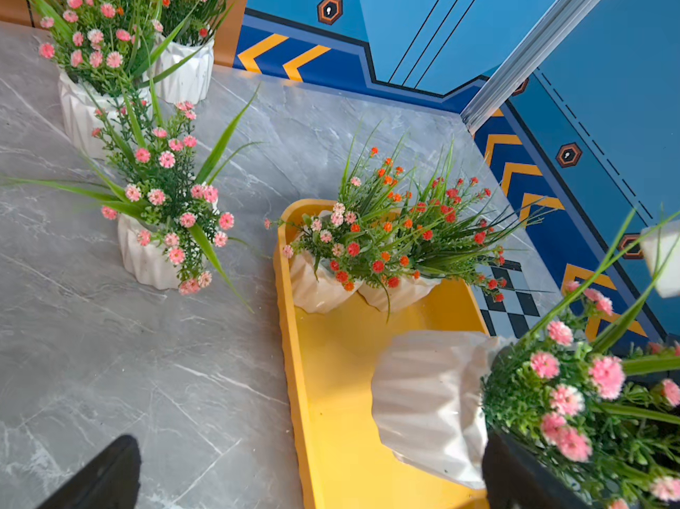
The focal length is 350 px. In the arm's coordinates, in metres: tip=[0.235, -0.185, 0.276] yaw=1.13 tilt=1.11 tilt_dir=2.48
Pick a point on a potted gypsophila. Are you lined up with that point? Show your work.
Potted gypsophila: at (547, 390)
Going straight down, the gripper lands at: (181, 489)
Offset right in the image ≈ 0.131 m
Offset up in the image ≈ 0.032 m
Image right, in the arm's axes = (cos(yaw), sin(yaw)) = (cos(1.13), sin(1.13)) = (0.427, 0.904)
Image up, in the arm's axes = (-sin(yaw), cos(yaw)) = (-0.904, 0.427)
Move = offset right · image right + offset up · image up = 0.131 · (0.427, 0.904) + 0.032 · (-0.904, 0.427) = (0.027, 0.132) m
Goal = tip + move = (0.235, -0.185) + (0.027, 0.132) = (0.262, -0.053) m
Length of the move = √(0.027² + 0.132²) = 0.135 m
Lined up (within 0.02 m)? 0.135 ≥ 0.02, so no
